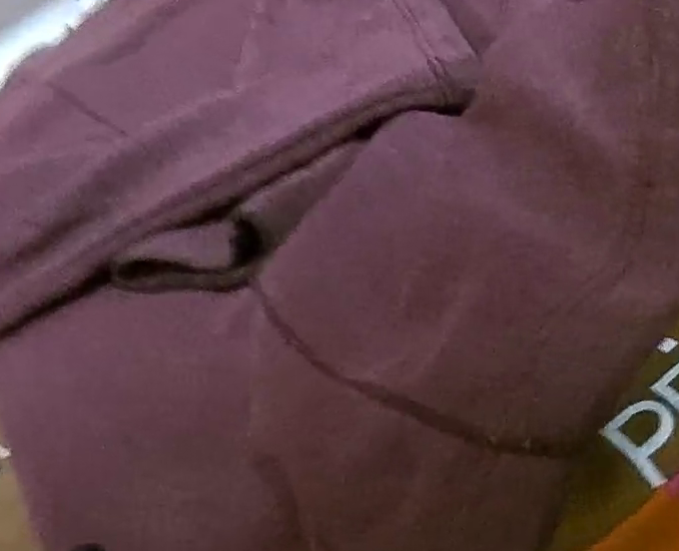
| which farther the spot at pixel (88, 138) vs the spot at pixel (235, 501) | spot at pixel (88, 138) |
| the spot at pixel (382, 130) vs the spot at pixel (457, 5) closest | spot at pixel (382, 130) |
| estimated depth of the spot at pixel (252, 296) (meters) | 0.246 |
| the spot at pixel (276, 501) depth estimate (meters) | 0.183 |
